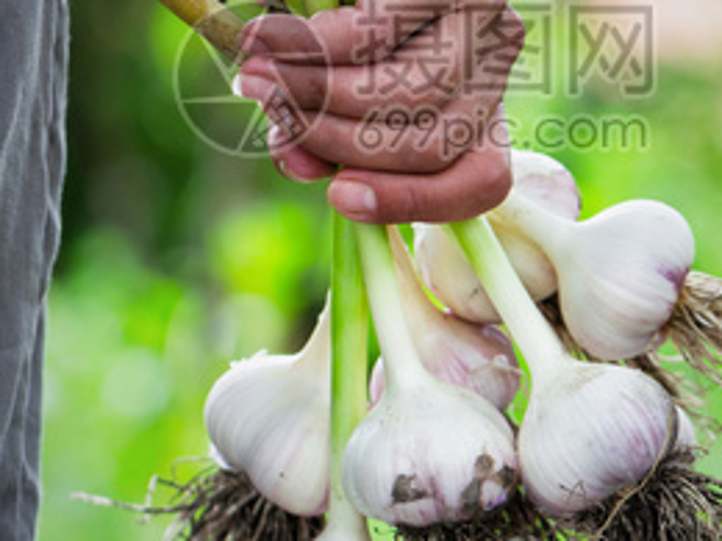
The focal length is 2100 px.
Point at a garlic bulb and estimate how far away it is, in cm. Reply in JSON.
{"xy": [420, 425], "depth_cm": 48.7}
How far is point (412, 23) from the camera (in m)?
0.481
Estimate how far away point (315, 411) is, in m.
0.526
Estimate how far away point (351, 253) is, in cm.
53.0
